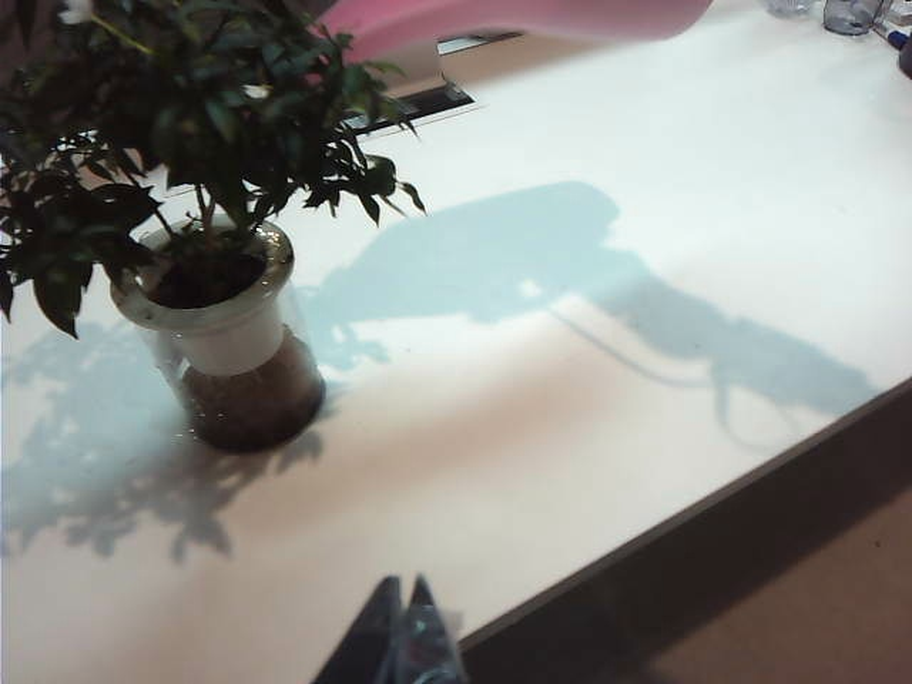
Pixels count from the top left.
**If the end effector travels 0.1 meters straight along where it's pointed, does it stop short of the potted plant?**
yep

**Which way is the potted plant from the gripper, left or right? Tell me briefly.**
Left, I think.

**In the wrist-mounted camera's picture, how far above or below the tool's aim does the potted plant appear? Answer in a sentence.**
That's 0.028 meters up, gripper frame.

